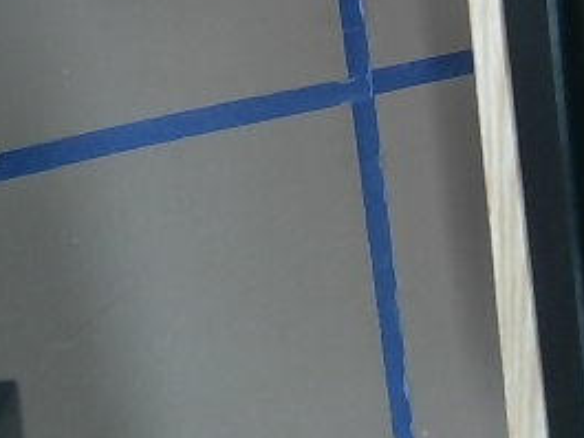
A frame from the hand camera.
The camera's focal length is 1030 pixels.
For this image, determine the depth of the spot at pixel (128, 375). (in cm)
39.6 centimetres.
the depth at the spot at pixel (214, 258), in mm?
393 millimetres.
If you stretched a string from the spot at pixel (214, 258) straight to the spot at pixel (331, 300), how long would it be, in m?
0.053 metres.
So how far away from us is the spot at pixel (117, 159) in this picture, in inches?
14.6 inches.
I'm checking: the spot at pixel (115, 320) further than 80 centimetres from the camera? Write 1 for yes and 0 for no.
0
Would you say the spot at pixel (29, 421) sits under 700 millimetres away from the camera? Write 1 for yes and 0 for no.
1
